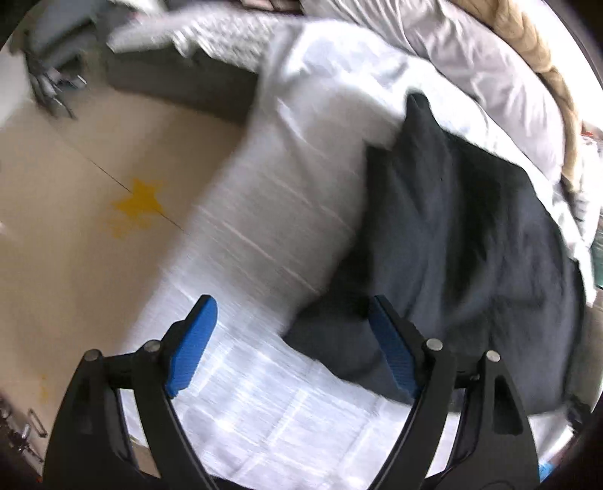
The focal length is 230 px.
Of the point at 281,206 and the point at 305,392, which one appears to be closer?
the point at 305,392

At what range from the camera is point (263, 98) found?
15.15 inches

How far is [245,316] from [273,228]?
70 millimetres

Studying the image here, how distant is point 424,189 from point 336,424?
196mm

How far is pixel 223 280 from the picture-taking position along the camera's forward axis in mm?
158

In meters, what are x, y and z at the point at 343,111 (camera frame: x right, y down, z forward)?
(0.063, -0.160, 0.250)

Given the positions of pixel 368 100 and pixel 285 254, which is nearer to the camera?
pixel 285 254

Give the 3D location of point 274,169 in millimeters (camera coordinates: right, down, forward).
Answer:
(-15, -63, 200)

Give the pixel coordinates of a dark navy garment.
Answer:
(464,241)

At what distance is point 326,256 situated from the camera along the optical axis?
17.6cm

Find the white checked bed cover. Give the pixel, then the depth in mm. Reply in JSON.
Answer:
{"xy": [286, 407], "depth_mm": 129}

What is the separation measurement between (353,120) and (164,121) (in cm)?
66.2

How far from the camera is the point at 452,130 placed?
0.292 meters

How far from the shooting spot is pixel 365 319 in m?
0.118

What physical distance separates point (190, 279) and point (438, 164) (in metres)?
0.246

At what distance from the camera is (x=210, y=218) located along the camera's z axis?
176mm

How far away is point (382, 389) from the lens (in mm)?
128

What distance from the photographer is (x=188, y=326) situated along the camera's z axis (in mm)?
84

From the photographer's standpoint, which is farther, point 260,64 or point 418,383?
point 260,64
